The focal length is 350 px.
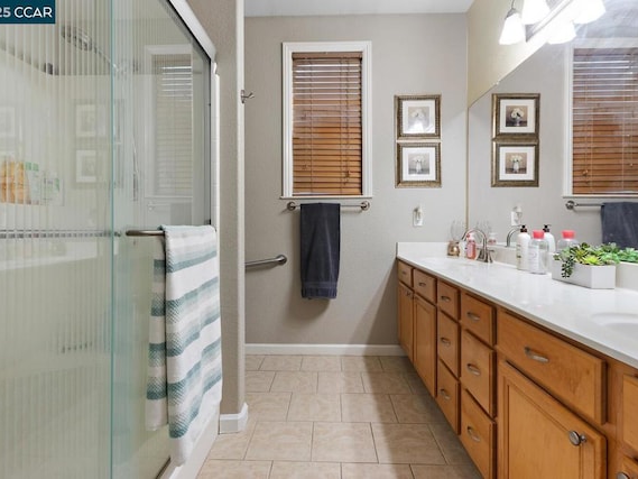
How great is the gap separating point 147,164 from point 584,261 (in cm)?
165

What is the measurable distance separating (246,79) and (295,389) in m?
2.29

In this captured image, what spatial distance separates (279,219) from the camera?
273 cm

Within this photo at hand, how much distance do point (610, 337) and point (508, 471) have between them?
635 mm

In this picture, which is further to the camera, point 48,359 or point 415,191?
point 415,191

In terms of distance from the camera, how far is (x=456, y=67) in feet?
8.76

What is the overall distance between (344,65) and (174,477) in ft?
8.97

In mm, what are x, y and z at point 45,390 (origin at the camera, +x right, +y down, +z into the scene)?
(-544, 301, 695)

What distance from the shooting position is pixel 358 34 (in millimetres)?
2686

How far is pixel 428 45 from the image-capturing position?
2679 millimetres

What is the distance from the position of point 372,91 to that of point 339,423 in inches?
90.1

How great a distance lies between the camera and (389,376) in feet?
7.78

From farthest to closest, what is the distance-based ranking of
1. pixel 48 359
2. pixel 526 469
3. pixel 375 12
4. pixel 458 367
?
pixel 375 12
pixel 458 367
pixel 526 469
pixel 48 359

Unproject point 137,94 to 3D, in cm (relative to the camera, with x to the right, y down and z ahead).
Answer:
(-53, -42, 102)

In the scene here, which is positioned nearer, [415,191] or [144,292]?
[144,292]

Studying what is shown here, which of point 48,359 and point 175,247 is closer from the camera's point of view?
point 48,359

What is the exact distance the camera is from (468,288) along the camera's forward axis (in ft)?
4.49

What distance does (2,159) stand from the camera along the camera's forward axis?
1.97ft

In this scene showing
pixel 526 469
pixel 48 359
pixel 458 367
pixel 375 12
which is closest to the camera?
pixel 48 359

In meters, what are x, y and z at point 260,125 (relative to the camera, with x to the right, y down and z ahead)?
(-0.45, -0.89, 2.71)

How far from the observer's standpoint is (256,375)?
2.41 meters

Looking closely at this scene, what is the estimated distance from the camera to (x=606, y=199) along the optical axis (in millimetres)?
1466

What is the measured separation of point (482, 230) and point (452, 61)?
133 centimetres
